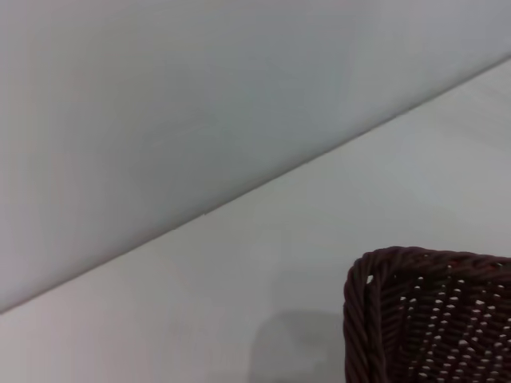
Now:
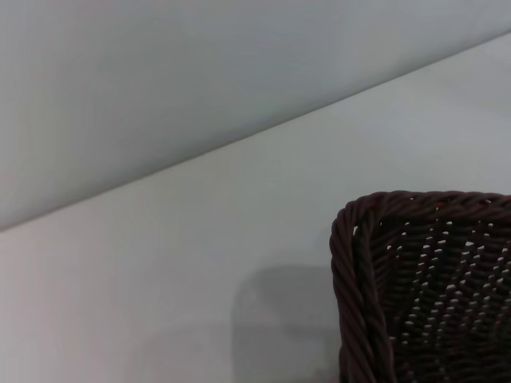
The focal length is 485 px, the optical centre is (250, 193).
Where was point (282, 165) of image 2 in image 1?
[295, 214]
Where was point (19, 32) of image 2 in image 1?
[59, 121]
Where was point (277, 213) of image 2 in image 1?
[293, 262]
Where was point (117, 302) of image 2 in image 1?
[151, 360]
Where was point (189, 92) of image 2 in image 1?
[207, 154]
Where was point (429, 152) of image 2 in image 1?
[434, 193]
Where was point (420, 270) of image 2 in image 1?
[433, 324]
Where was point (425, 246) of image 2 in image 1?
[437, 301]
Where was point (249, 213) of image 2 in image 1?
[267, 264]
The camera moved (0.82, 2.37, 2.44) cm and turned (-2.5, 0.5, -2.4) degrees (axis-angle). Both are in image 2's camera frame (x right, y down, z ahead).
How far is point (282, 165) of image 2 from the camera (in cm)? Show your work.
Match in image 1: (295, 214)
Lens distortion: small
Corrected for the turn = (295, 214) rotated by (2.5, -0.5, 2.4) degrees = (290, 195)
Parallax in y = 195 - 165 = 30 px
Pixels from centre = 195 - 193 = 2 px
Depth = (focal length * move down - pixels from centre * move ahead) / parallax = (485 * 2.37 - 2 * 2.44) / 30 = (1149.45 - 4.88) / 30 = 1144.57 / 30 = 38.2 cm
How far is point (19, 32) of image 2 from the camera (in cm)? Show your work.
Match in image 1: (59, 121)
Lens distortion: small
Corrected for the turn = (59, 121) rotated by (2.5, -0.5, 2.4) degrees = (56, 91)
Parallax in y = 91 - 32 = 59 px
Pixels from centre = 91 - 193 = -102 px
Depth = (focal length * move down - pixels from centre * move ahead) / parallax = (485 * 2.37 - (-102) * 2.44) / 59 = (1149.45 - (-248.88)) / 59 = 1398.33 / 59 = 23.7 cm
